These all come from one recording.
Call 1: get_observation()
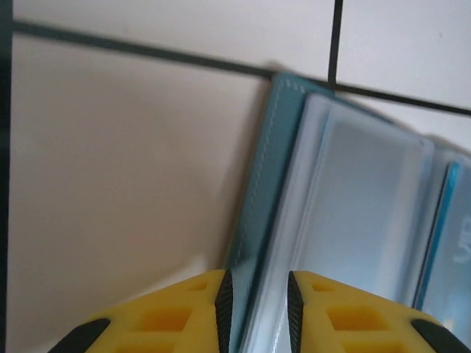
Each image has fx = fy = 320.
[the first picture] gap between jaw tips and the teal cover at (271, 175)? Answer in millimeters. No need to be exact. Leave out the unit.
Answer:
35
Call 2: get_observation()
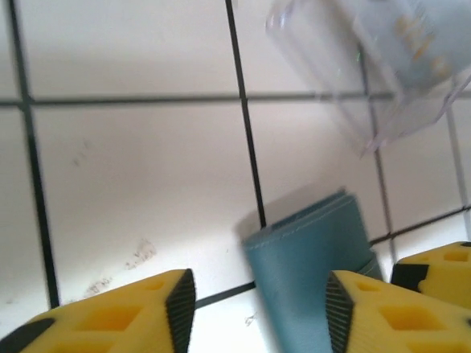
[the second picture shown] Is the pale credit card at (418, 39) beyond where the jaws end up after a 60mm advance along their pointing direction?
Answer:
yes
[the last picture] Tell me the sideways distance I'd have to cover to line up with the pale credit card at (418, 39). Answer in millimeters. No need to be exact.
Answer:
right: 96
